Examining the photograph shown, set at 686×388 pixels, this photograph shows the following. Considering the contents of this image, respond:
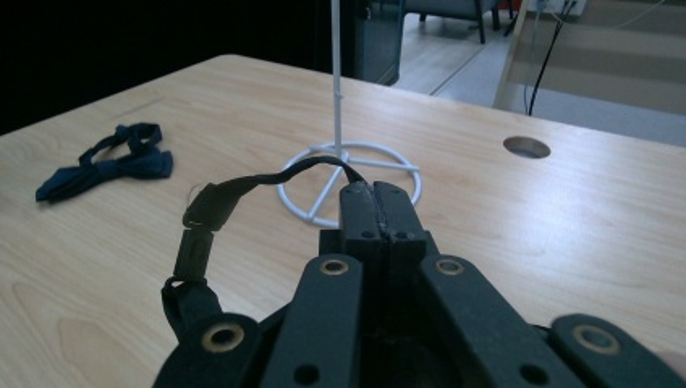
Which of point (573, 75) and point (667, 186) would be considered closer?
point (667, 186)

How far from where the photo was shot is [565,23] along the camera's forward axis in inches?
47.15

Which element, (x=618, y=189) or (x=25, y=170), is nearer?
(x=618, y=189)

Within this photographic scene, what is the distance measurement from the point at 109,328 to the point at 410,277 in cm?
22.8

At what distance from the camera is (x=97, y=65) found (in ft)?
3.184

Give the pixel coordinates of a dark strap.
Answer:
(211, 212)

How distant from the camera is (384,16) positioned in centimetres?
171.3

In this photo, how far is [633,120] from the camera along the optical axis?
185.6cm

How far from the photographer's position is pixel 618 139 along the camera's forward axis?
1.337 ft

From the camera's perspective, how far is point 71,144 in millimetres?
407

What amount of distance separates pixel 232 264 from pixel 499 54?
9.878ft

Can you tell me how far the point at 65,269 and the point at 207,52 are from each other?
1.264 meters

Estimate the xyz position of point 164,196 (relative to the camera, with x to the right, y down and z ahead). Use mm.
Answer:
(-167, 3, 328)

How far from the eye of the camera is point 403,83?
2279 millimetres

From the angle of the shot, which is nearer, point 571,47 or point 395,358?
point 395,358

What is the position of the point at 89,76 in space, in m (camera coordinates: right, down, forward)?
(-0.694, -0.322, 0.960)

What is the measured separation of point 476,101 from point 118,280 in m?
2.111

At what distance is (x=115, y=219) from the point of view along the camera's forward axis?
0.305 m
